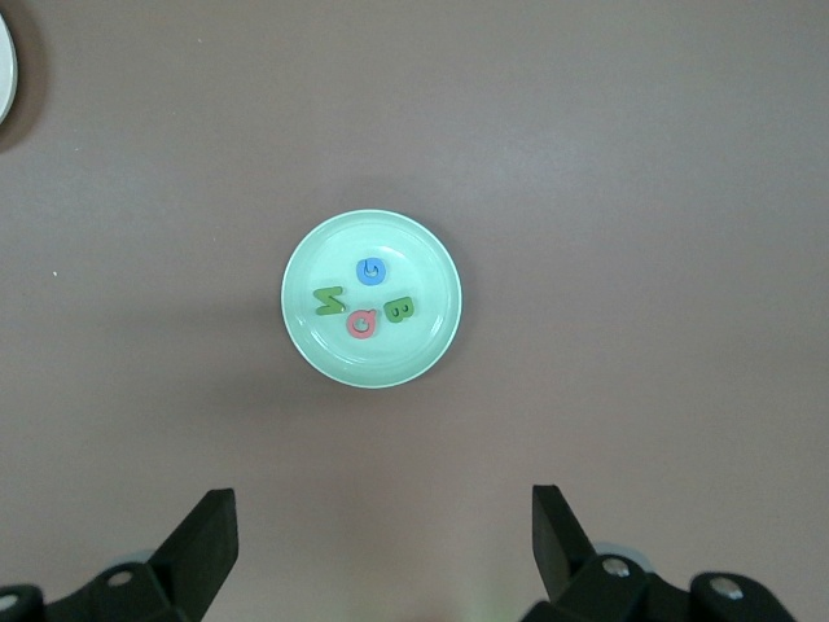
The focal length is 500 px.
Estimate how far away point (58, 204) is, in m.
0.566
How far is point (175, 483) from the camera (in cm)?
62.7
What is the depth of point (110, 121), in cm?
55.1
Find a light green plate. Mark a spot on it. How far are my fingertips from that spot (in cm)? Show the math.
Where the fingertips would meet: pixel (384, 495), depth ≈ 16.4 cm
Light green plate: pixel (372, 329), depth ≈ 57.9 cm
Ahead = object depth − fingertip depth = 57.9 − 16.4 = 41.5 cm
Right of the fingertips ≈ -4.1 cm
Down from the fingertips ≈ -4.1 cm
Distance = √(ahead² + right² + down²) = √(41.5² + (-4.1)² + (-4.1)²) = 41.9 cm
